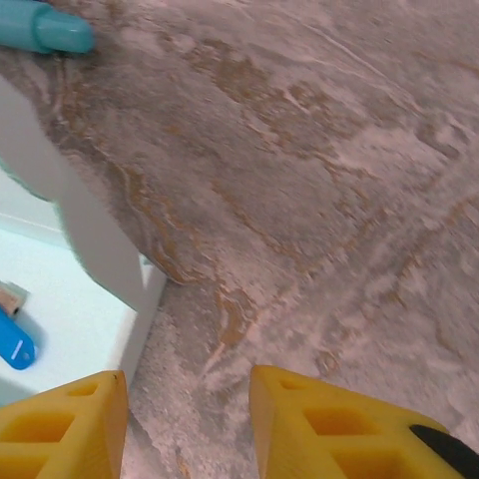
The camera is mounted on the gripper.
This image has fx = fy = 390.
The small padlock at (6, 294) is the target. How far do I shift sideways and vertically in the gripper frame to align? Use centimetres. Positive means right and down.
(-10.7, 5.7)
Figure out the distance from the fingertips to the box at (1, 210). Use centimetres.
15.9
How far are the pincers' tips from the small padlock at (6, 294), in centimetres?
17.7
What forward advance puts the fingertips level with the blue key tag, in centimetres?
11.0
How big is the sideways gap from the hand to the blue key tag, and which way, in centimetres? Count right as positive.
-10.6
